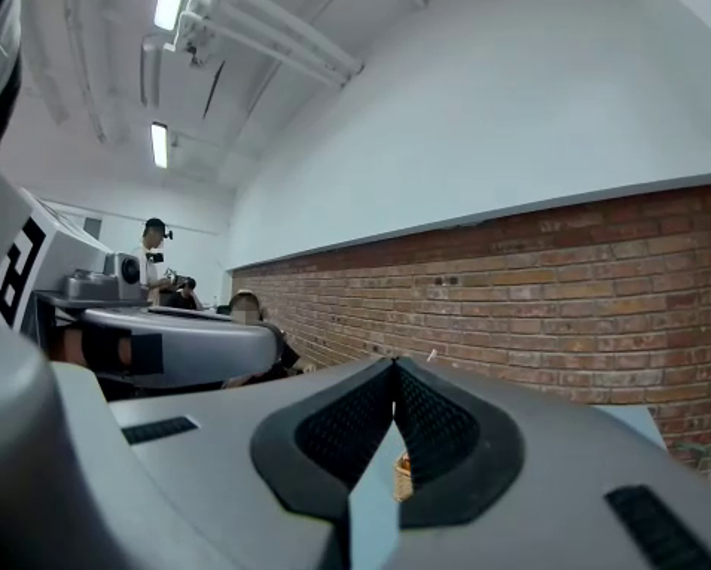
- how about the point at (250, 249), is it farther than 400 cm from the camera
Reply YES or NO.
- NO.
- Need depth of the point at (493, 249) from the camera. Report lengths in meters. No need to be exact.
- 0.72 m.
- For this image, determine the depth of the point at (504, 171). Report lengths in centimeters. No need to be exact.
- 56 cm.
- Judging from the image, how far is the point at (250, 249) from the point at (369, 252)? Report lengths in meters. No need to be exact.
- 2.09 m.
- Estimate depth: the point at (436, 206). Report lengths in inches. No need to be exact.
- 30 in.
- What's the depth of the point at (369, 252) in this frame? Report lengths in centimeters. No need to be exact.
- 125 cm.
